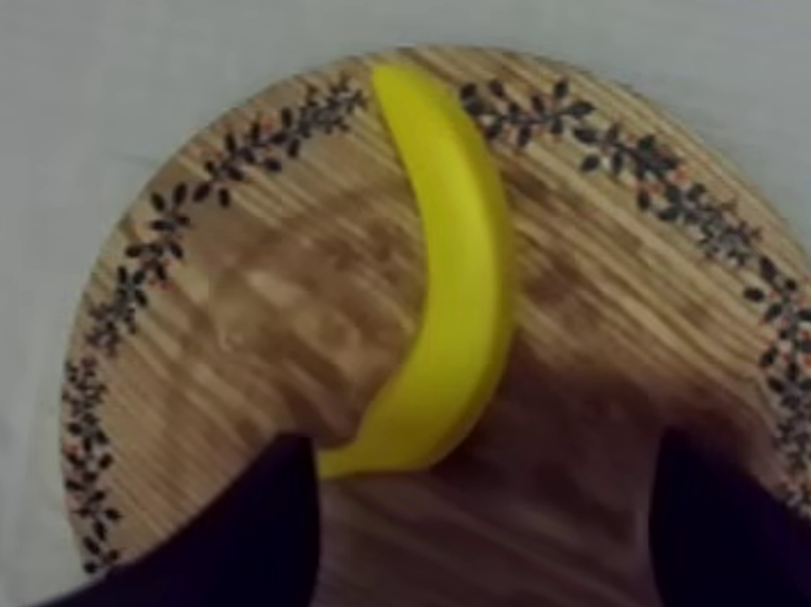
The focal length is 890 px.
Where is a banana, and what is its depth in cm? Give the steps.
Pixel: (429, 401)
Edge pixels: (404, 470), (456, 100)
Size in the image = sqrt((456 - 404)**2 + (470 - 100)**2) = 374 px
Real size ~ 14.5 cm
Depth = focal length * real size / size in the image = 890 * 14.5 / 374 = 34.5 cm
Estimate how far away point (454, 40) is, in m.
0.363
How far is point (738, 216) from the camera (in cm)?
32.6
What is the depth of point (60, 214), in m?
0.400
